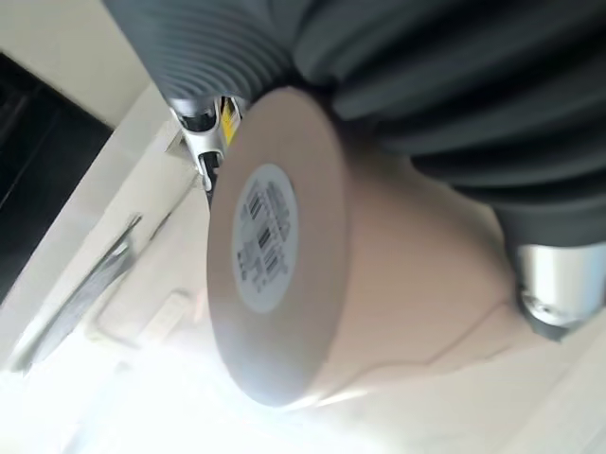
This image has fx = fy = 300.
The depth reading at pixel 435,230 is 7.4 cm.
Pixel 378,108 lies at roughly 5.7 cm from the camera.
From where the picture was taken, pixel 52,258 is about 34.5 cm away.
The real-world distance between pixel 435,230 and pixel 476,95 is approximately 3.3 cm.
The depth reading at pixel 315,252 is 6.8 cm.
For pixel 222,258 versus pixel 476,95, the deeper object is pixel 222,258.
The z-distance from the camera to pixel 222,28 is 6.2 cm.
